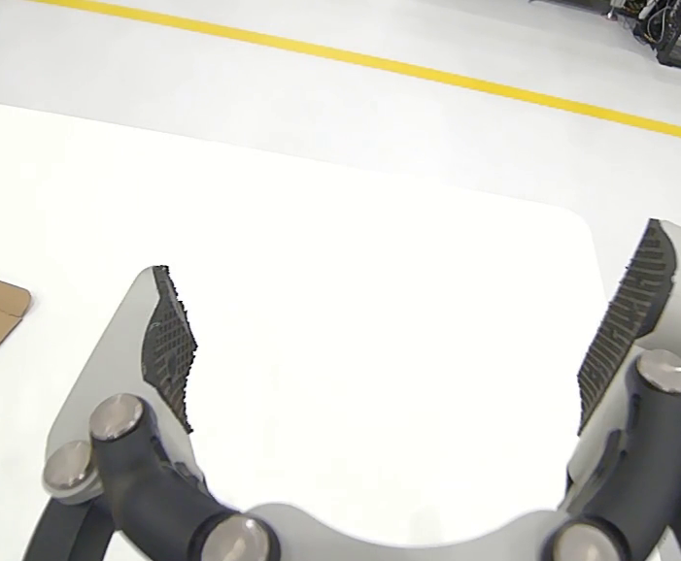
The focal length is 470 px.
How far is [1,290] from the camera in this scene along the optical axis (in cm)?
39.3

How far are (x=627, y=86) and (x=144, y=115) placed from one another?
6.557 ft

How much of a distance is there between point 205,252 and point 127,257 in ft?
0.195

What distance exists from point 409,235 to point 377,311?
89 mm

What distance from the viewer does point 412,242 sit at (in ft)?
1.405

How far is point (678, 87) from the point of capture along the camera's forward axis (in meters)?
1.941

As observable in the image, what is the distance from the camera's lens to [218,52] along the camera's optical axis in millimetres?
1838

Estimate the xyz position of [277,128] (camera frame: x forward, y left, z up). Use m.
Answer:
(1.575, 0.214, 0.498)

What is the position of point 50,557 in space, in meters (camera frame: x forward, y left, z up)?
(0.080, 0.044, -0.042)

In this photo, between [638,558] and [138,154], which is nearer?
[638,558]

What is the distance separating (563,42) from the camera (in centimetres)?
211.8

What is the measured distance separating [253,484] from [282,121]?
1450mm

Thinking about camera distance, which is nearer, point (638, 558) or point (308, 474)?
point (638, 558)

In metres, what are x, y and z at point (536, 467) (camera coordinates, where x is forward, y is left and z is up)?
(0.308, -0.131, -0.128)

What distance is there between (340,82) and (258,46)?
0.394 metres

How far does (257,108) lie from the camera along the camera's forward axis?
5.359 feet

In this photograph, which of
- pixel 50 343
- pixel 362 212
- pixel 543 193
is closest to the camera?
pixel 50 343

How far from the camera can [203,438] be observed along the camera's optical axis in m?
0.327

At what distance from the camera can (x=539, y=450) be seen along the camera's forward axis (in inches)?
12.35

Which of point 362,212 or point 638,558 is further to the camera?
point 362,212

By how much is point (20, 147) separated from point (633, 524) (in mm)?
573

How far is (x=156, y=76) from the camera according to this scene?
171.8 centimetres

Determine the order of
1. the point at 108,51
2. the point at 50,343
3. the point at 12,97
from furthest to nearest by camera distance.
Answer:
the point at 108,51 > the point at 12,97 > the point at 50,343
